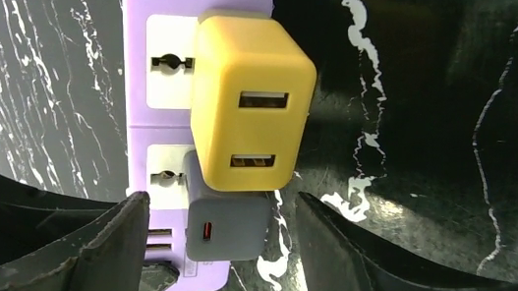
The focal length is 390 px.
gripper tip distance to the yellow plug: 6.6 cm
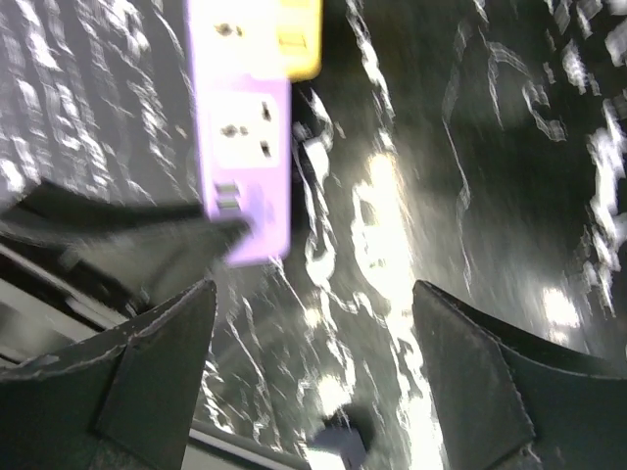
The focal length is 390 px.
gripper tip distance to the purple power strip: 11.0 cm
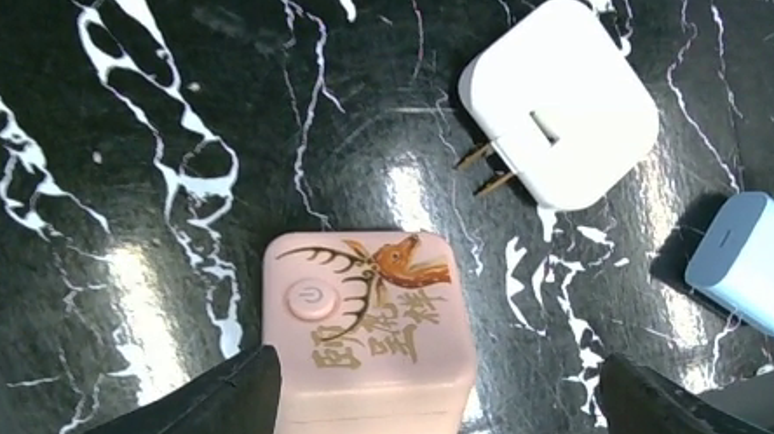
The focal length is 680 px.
gripper tip distance to the white plug at x=558, y=101: 12.5 cm
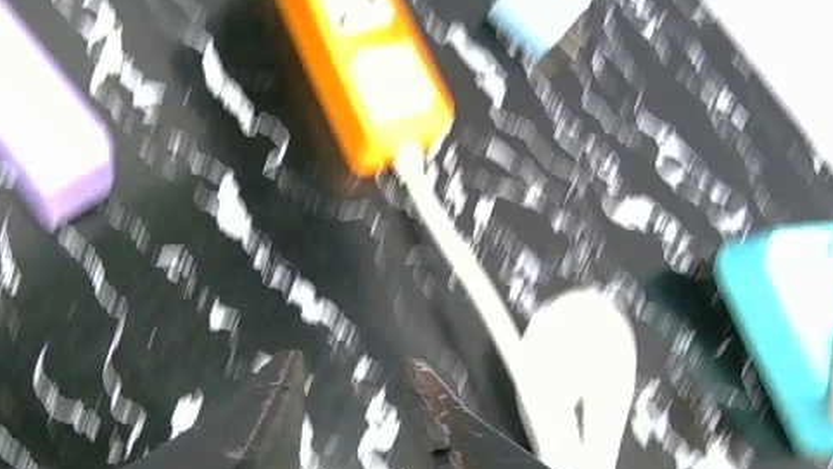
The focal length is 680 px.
gripper tip distance to the yellow plug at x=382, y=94: 21.7 cm
